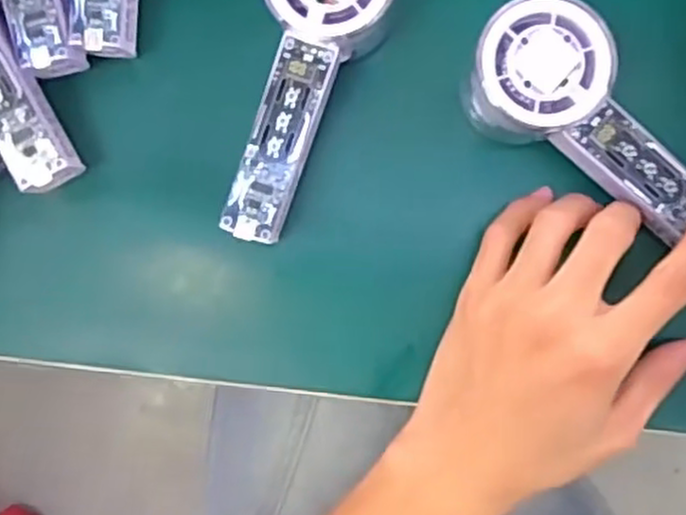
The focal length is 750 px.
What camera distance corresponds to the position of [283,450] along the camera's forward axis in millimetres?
471

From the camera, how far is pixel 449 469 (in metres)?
0.329

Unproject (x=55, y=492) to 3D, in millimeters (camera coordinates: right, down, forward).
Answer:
(-448, 361, 1202)

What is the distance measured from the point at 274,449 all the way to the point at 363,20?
27.4cm

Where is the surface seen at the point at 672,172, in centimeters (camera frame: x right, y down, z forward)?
(14.5, -3.8, 32.8)

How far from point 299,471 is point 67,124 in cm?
24.4

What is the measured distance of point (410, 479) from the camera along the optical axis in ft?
1.128

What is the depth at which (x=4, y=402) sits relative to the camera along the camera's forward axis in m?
1.201

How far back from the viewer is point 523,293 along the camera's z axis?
1.036 ft

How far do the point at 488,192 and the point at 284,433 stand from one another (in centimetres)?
19.4

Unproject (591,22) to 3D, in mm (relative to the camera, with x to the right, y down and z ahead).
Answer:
(106, -100, 310)

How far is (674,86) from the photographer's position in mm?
400

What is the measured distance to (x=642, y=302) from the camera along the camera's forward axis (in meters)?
0.306

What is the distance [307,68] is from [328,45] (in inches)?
0.55

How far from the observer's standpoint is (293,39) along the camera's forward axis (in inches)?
13.03

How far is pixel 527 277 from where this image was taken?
31.8cm
